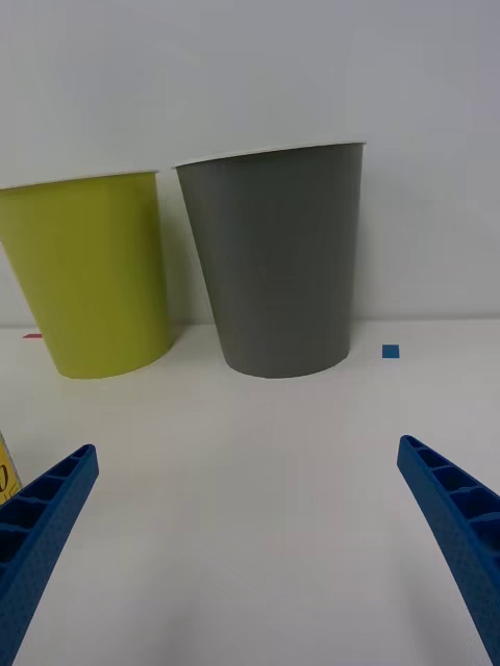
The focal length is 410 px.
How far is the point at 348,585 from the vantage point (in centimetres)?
22.1

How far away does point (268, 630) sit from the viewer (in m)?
0.203

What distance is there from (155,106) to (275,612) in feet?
1.857

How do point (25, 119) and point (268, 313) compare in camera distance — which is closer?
point (268, 313)

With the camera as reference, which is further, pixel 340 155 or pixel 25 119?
pixel 25 119

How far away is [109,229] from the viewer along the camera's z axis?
0.439 metres

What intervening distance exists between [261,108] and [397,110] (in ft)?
0.534

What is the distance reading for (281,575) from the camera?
0.230 meters

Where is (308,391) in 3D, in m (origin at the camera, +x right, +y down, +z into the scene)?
(0.062, 0.059, 0.418)

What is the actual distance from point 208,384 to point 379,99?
1.277 feet

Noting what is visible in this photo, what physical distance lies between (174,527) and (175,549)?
0.018 metres

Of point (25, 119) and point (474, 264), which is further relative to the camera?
point (25, 119)

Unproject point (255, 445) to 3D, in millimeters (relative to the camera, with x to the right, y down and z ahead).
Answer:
(6, 95, 345)

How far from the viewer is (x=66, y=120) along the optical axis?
1.855ft

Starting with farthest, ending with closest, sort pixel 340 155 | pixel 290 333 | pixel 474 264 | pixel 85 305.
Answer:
pixel 474 264 > pixel 85 305 > pixel 290 333 > pixel 340 155

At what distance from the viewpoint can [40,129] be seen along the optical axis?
579 millimetres

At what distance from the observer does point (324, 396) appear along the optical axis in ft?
1.325

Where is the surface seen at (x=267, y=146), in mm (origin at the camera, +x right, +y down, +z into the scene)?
(24, -243, 525)

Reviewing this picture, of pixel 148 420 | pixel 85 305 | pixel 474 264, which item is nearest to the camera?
pixel 148 420

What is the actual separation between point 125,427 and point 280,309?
191 millimetres

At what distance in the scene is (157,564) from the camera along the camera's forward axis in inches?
9.67

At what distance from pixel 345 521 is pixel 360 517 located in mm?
11

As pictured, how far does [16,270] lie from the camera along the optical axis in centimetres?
46.7
